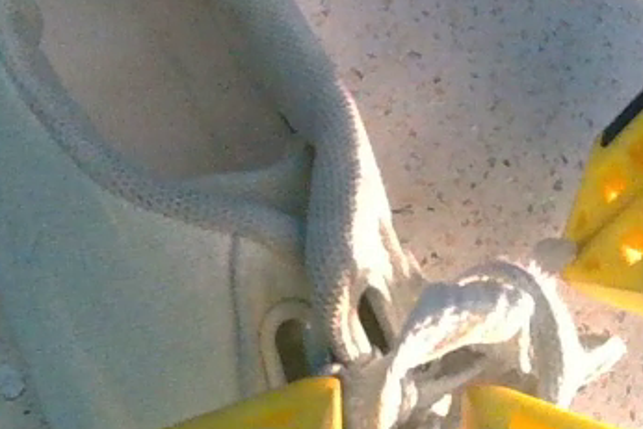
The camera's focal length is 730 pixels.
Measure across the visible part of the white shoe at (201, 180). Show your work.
Physical size ≈ 7.3 cm
Endpoints: (11, 326), (336, 78)
Size in the image = √((336 − 11)² + (326 − 78)²) = 409 px
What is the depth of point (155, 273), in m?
0.111
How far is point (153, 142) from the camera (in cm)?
17.8
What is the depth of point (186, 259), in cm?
11.1
